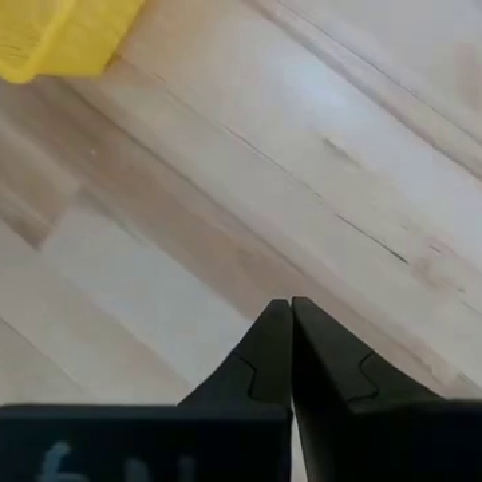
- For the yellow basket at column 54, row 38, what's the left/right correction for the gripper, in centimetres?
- Left by 7.7 cm.
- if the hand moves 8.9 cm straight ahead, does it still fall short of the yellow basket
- Nope.
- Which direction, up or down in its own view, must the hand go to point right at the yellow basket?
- Up.
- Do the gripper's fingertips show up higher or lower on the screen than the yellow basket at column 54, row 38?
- Lower.
